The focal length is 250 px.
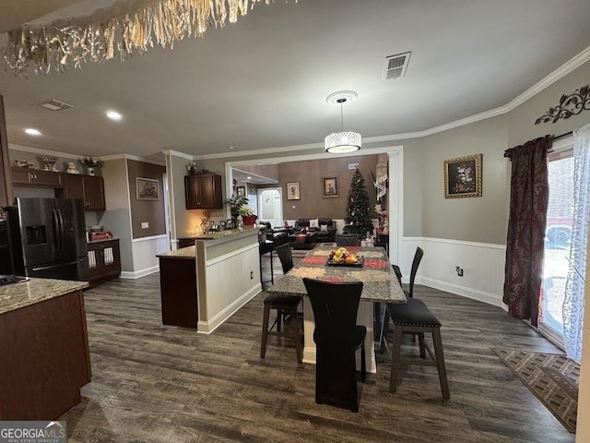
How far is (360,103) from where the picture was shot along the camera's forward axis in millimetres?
2986

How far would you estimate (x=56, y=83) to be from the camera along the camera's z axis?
7.51 ft

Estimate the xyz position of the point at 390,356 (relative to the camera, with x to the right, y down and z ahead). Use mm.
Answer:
(875, 1239, 2312)

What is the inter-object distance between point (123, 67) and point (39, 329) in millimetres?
1994

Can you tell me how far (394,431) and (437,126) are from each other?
3.99 meters

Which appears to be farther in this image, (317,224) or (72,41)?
(317,224)

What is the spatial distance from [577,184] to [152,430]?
3.75 metres

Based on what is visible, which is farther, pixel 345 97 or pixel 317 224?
pixel 317 224

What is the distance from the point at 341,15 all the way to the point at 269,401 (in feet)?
8.69

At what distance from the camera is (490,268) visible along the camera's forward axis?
3.40 m

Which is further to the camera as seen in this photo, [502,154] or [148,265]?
[148,265]

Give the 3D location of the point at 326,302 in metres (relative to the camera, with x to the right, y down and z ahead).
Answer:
(0.20, 0.52, 1.61)

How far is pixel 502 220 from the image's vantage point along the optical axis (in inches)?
128

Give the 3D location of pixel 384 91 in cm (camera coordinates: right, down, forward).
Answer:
(95, -137, 268)

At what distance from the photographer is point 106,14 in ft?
4.04

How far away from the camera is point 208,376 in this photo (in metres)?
2.12

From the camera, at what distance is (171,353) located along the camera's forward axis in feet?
8.11

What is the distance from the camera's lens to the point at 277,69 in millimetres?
2189

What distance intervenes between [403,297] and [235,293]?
241 cm

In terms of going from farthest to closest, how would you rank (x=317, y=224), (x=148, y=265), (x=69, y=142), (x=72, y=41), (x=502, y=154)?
(x=317, y=224), (x=148, y=265), (x=69, y=142), (x=502, y=154), (x=72, y=41)

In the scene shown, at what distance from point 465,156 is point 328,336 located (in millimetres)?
3434

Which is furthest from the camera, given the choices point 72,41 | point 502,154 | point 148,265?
point 148,265

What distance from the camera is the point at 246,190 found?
35.0 feet
